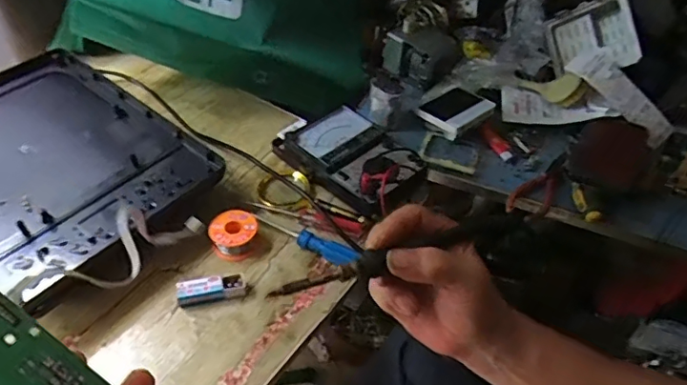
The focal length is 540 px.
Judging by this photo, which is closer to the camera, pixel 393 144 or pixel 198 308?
pixel 198 308

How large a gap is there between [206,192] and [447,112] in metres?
0.391

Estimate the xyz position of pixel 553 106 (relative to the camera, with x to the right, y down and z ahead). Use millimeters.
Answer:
(324, -133, 825)

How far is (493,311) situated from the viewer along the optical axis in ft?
1.330

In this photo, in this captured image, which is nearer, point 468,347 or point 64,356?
point 64,356

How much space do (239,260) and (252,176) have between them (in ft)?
0.461

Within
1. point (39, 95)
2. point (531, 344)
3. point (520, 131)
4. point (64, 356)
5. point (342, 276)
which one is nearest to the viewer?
point (64, 356)

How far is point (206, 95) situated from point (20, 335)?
2.082 ft

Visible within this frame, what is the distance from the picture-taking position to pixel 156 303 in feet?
1.922

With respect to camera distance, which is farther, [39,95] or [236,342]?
[39,95]

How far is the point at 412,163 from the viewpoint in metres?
0.687

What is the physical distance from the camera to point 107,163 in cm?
65.9

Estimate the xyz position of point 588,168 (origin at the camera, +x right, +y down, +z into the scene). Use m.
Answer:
(0.347, -0.035, 0.762)

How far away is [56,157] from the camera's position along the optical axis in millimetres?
662

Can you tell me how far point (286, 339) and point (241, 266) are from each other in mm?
108

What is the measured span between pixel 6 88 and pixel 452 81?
661mm

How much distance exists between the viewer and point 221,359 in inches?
21.39

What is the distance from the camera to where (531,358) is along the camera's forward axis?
416 millimetres

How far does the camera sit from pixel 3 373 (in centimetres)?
23.3

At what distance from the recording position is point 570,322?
101.9 centimetres

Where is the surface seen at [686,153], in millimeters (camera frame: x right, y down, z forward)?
(509, -57, 796)

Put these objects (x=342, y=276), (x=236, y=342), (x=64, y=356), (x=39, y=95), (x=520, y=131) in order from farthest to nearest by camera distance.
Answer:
(x=520, y=131), (x=39, y=95), (x=236, y=342), (x=342, y=276), (x=64, y=356)

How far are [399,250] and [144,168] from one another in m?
0.404
